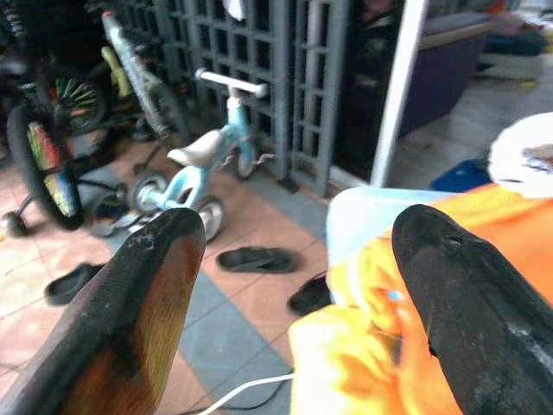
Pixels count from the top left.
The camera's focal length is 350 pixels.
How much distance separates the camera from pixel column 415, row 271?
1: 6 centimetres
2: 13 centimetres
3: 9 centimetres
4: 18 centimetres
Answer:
3
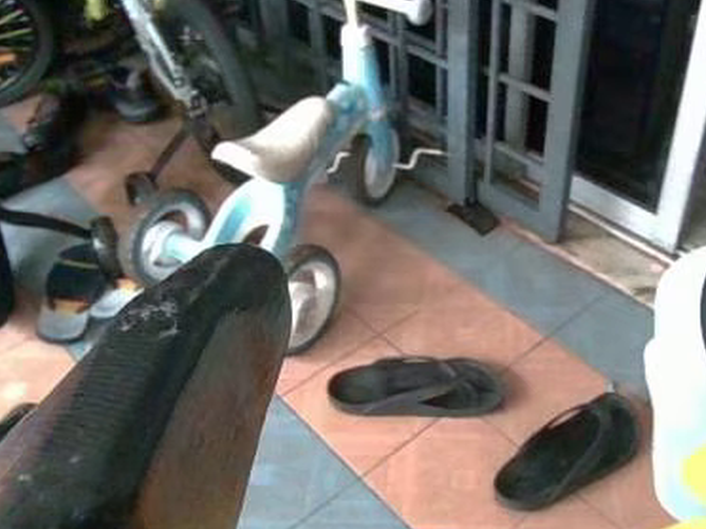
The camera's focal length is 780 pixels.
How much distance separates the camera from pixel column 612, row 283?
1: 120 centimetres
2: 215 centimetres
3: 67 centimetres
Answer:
1
